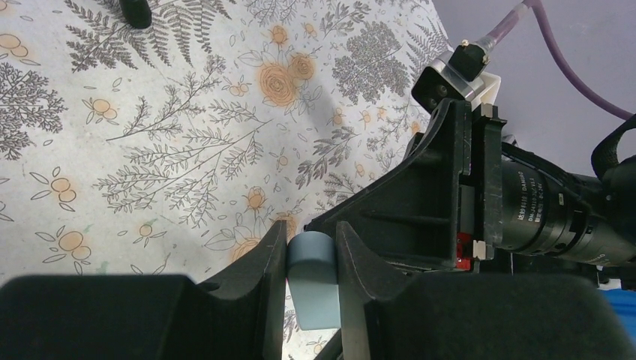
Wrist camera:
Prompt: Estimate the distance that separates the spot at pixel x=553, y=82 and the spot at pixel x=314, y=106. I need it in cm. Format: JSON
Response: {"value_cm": 45.6}

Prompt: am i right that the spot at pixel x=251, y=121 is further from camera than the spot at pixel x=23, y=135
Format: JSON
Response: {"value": true}

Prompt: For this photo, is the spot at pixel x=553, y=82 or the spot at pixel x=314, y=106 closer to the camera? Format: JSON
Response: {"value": "spot at pixel x=314, y=106"}

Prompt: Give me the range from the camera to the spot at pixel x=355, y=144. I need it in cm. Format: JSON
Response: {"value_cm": 37.0}

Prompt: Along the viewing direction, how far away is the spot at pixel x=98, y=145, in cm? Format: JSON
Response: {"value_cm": 22.2}

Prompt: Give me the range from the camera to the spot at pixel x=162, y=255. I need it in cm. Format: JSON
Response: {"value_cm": 23.4}

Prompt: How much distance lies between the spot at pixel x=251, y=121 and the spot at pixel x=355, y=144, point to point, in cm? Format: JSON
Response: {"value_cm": 12.7}

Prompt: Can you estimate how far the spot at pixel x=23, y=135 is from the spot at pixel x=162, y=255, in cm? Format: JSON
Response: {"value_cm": 11.4}

